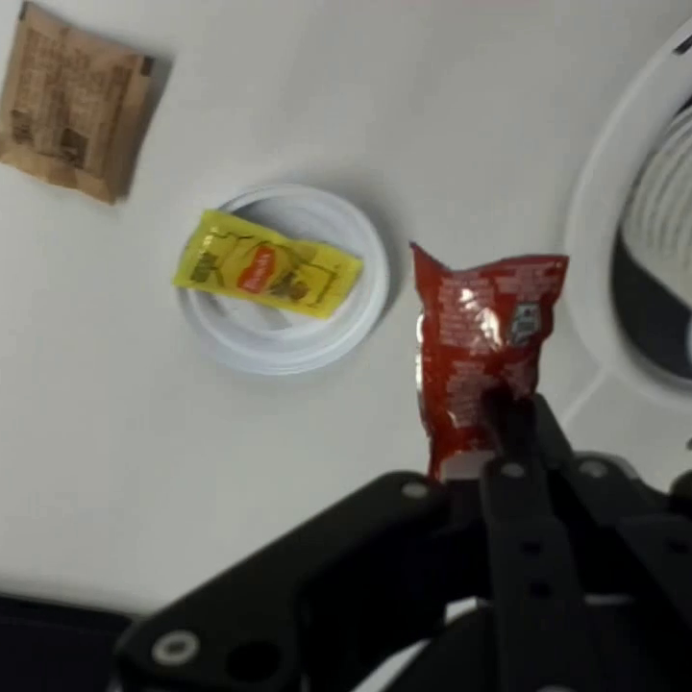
If the red sachet located at (x=485, y=320) and the yellow packet located at (x=246, y=262) were lined up directly in front of the lens without changing how far each is from it, which would stay fully visible, the yellow packet located at (x=246, y=262) or the red sachet located at (x=485, y=320)?
the red sachet

Does `assert z(the red sachet located at (x=485, y=320)) <= z(the yellow packet located at (x=246, y=262))` pass, with z the distance along the camera's optical axis?
yes

With left and right reversed by mistake, which of the red sachet located at (x=485, y=320) or the yellow packet located at (x=246, y=262) would be picked as 'the one on the left'?
the red sachet

